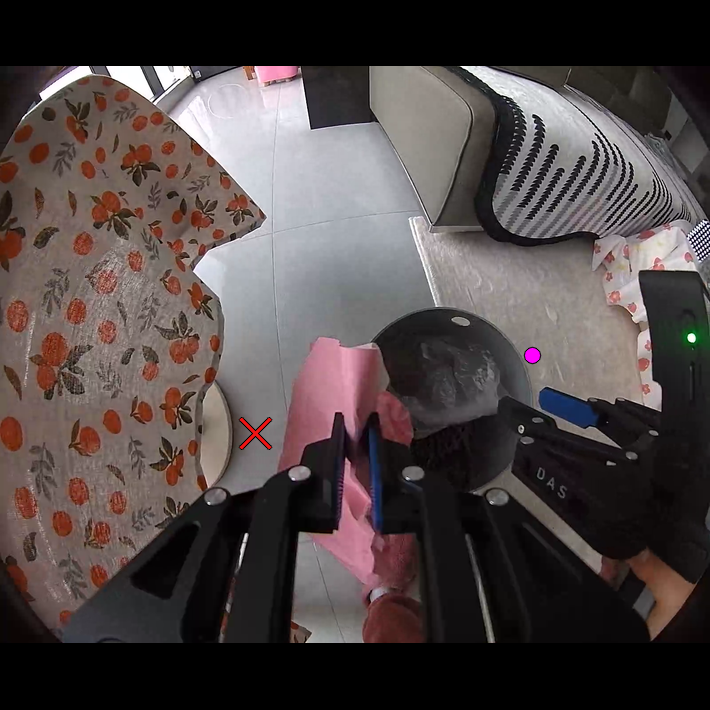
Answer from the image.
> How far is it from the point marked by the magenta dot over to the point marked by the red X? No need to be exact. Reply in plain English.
Around 67 cm.
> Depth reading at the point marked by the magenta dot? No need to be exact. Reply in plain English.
Somewhere near 57 cm.
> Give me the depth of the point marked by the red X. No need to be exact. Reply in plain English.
Somewhere near 55 cm.
